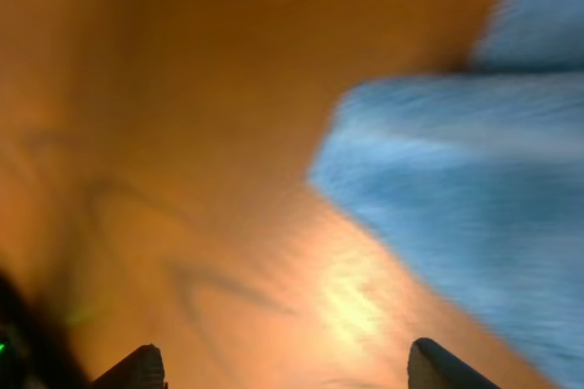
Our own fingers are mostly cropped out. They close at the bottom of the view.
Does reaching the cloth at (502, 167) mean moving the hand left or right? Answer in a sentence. That's right.
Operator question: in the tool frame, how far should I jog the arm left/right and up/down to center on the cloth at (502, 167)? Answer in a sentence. The gripper should go 3.2 in right and 1.1 in up.
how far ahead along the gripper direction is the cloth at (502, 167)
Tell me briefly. Close to 2.8 in.
